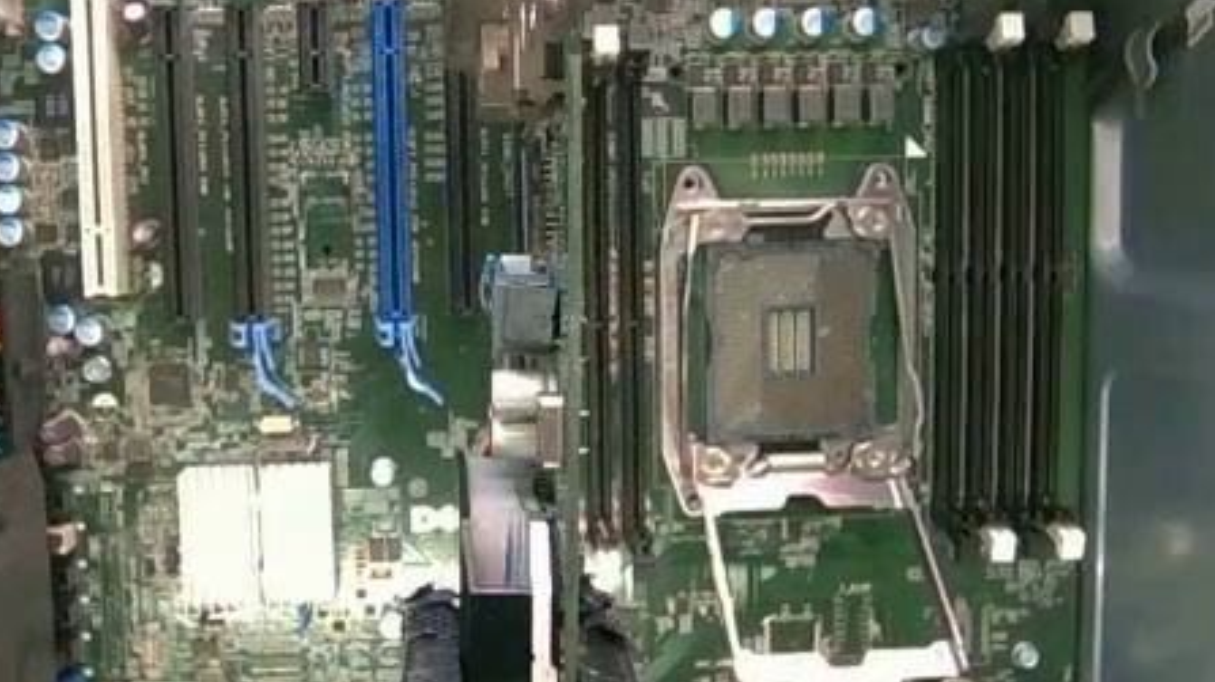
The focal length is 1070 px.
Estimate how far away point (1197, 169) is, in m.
0.276
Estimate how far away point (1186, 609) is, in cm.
28.1
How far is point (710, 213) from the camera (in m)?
0.311
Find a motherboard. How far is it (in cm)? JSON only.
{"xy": [281, 232], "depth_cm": 31.1}
